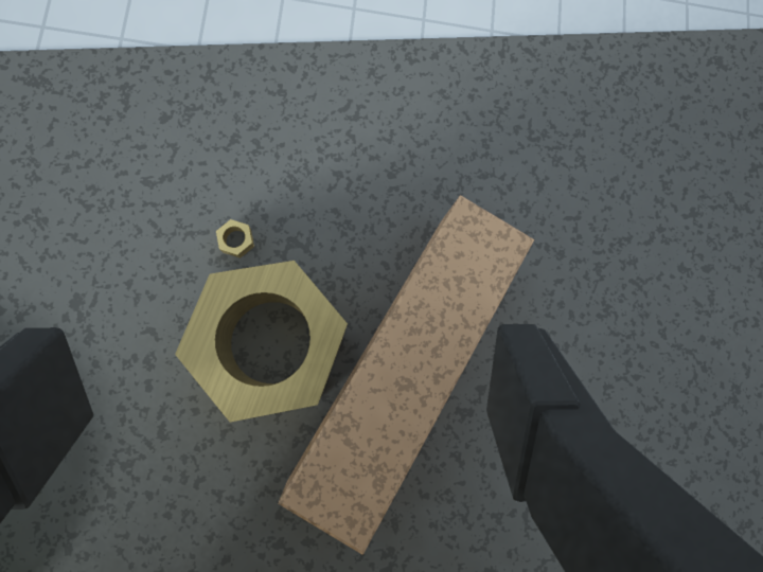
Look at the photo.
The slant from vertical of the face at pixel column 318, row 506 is 90°.
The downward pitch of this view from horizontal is 79°.
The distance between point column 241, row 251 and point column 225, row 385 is 4.1 cm.
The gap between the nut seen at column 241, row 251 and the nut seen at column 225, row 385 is 0.8 cm.
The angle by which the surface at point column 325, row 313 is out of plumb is 90°.
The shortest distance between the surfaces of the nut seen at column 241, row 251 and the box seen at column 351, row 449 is 4.6 cm.
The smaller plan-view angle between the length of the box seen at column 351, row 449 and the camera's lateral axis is 59°.
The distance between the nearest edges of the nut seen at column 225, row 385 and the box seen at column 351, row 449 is 0.4 cm.
